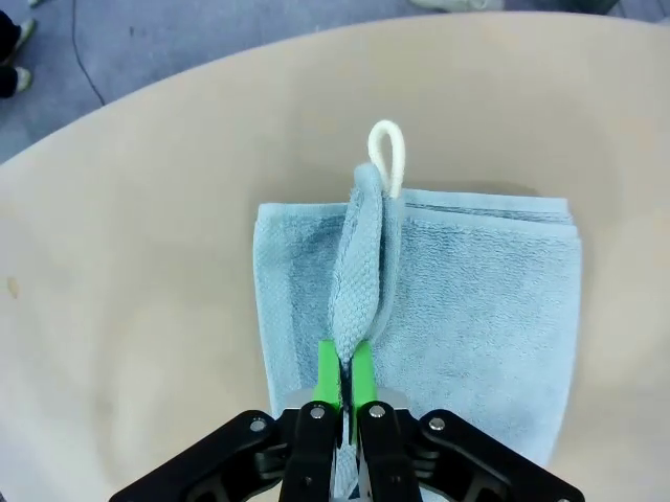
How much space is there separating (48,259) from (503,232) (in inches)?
12.00

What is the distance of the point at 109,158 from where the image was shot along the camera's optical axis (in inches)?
8.25

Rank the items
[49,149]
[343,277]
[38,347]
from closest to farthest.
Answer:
[343,277] → [49,149] → [38,347]

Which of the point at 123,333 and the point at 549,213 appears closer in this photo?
the point at 549,213

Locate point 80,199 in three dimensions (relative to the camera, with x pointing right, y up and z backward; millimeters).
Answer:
(-176, 41, -217)

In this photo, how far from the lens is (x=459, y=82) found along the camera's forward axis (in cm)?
18.5

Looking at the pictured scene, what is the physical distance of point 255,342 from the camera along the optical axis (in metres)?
0.220

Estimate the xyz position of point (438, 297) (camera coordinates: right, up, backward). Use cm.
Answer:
(5.0, -1.9, -18.4)

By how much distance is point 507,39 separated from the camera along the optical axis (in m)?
0.178

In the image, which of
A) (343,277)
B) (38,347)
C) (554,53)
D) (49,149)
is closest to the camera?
(343,277)

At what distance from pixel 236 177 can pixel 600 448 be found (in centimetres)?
31.9

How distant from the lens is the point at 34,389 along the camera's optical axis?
25.5 centimetres

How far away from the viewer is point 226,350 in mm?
223

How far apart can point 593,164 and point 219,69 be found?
227 millimetres

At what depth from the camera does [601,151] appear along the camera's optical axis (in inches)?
7.17

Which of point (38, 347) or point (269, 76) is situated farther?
point (38, 347)

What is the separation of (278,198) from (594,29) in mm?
228

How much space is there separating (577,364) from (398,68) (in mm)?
211

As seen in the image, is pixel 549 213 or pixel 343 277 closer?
pixel 343 277

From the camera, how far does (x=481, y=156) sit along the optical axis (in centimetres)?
19.1

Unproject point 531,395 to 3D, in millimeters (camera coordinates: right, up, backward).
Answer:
(104, -73, -176)

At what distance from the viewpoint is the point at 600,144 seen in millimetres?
182

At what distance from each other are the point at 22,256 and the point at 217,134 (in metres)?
0.200
